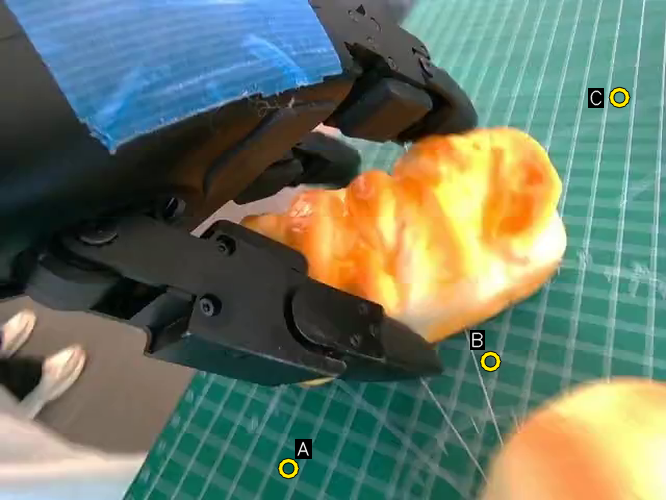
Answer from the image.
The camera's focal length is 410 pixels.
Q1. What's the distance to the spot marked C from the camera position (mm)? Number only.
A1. 154

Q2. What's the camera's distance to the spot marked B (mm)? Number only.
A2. 119

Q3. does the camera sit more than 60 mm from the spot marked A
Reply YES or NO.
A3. YES

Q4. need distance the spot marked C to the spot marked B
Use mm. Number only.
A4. 116

